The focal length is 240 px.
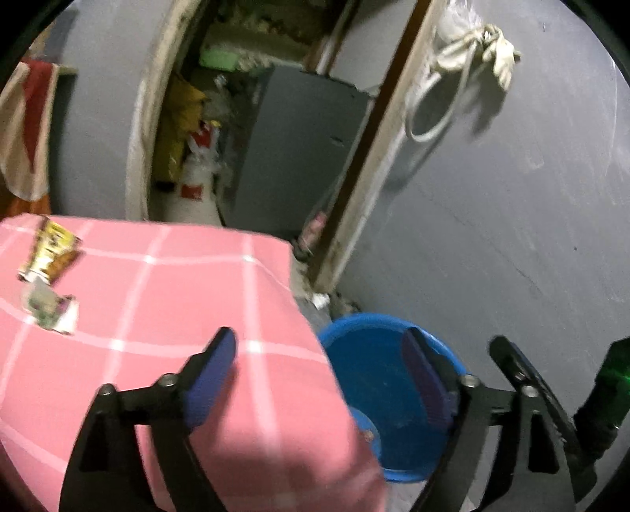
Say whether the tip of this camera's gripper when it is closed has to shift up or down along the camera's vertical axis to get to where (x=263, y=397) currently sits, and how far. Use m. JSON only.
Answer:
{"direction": "down", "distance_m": 0.045}

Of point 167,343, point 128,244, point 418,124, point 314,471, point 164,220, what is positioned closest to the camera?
point 314,471

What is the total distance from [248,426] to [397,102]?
85.7 cm

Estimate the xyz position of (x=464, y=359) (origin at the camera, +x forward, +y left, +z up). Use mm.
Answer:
(567, -427, -273)

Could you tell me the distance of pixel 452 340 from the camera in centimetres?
61.3

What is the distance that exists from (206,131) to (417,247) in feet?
4.32

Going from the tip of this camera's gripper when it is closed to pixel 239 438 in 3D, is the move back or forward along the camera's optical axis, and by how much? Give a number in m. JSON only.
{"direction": "back", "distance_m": 0.026}

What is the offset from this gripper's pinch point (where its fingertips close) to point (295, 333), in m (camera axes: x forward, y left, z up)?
(0.055, 0.017, -0.019)

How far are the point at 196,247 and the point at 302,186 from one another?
3.014ft

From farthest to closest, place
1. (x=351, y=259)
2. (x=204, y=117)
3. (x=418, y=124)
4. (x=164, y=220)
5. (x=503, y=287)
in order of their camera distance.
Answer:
(x=204, y=117)
(x=164, y=220)
(x=351, y=259)
(x=418, y=124)
(x=503, y=287)

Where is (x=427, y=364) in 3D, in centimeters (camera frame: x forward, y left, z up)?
(8.3, -4.4, -3.9)

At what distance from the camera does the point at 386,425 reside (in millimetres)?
435

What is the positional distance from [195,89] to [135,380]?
155.6cm

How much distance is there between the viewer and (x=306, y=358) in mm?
170

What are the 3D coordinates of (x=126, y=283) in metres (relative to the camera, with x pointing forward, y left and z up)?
(0.169, 0.172, -0.016)

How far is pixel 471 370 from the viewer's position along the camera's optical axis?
1.773 ft

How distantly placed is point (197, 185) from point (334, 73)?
46.38 inches

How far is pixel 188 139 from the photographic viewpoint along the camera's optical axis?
1.16m

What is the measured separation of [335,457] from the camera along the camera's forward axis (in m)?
0.11

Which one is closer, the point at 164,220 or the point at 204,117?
the point at 164,220

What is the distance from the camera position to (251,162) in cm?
90.3

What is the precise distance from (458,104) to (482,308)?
639mm

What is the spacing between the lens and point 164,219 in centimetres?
109.7

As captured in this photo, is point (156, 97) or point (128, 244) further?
point (156, 97)

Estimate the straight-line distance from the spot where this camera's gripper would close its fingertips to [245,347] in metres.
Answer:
0.06

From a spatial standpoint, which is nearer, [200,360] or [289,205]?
[200,360]

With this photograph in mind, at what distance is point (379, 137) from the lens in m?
0.70
